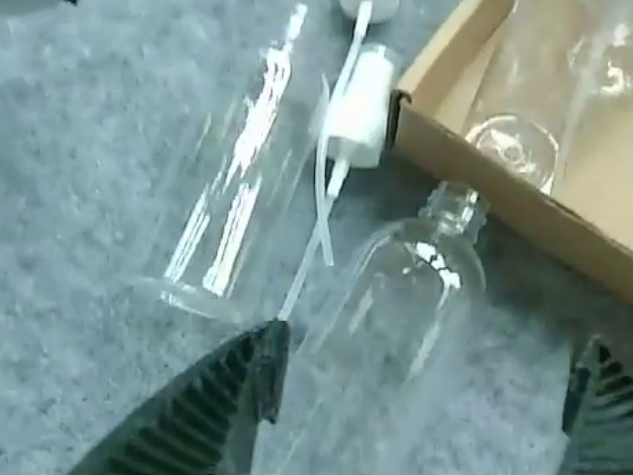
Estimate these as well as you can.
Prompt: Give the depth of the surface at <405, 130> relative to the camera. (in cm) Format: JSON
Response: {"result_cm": 19.6}

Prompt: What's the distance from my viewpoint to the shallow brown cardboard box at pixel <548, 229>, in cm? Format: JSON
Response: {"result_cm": 18.7}

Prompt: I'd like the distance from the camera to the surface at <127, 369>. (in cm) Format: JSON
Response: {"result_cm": 20.3}

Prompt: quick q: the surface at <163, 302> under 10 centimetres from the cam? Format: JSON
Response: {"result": false}

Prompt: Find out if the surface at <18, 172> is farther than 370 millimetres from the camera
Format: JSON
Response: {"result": false}

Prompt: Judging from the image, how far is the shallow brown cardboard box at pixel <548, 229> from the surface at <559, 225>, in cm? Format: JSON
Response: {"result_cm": 0.7}

